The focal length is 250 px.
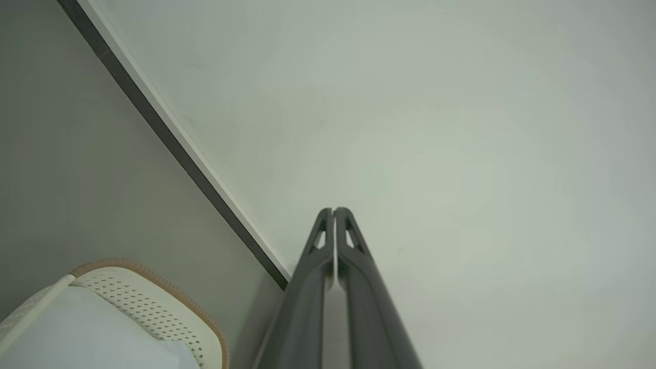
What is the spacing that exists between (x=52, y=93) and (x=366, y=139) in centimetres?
58.7

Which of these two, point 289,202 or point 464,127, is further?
point 289,202

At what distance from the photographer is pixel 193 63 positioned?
1.617ft

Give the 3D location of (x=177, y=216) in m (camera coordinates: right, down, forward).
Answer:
(-0.357, 0.050, 0.584)

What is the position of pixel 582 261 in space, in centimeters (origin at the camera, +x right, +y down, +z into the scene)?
(73.2, 19.1, 68.1)

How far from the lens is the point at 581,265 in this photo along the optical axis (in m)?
0.69

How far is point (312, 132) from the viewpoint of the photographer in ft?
1.81

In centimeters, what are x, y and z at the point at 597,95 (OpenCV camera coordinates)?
(51.9, -19.3, 45.0)

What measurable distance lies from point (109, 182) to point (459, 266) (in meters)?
0.90

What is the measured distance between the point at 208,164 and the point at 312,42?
382 millimetres

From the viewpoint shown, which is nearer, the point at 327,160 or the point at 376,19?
the point at 376,19

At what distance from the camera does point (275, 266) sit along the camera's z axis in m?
0.82

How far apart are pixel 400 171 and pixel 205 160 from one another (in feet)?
1.57

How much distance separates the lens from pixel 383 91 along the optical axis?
19.28 inches

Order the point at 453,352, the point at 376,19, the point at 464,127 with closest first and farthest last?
the point at 376,19 < the point at 464,127 < the point at 453,352

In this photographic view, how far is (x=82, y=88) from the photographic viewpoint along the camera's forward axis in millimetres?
456

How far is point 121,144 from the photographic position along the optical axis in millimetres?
505

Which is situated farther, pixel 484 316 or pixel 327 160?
pixel 484 316

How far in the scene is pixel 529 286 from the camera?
763mm

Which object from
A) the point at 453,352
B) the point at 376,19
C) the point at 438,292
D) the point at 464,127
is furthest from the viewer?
the point at 453,352

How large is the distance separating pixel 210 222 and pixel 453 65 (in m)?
0.67

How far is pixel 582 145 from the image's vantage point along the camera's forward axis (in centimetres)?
50.6

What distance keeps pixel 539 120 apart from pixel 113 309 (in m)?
0.83
